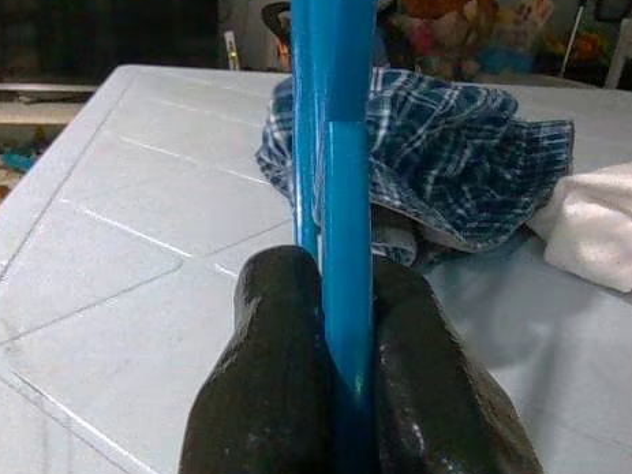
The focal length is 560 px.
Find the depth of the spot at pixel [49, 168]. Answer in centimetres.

41.6 centimetres

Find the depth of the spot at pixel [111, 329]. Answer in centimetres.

24.9 centimetres

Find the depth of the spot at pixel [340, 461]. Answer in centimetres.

6.6 centimetres

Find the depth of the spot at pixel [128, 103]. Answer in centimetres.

60.0 centimetres

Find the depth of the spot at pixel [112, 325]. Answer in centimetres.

25.2 centimetres

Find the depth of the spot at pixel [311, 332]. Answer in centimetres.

7.1 centimetres

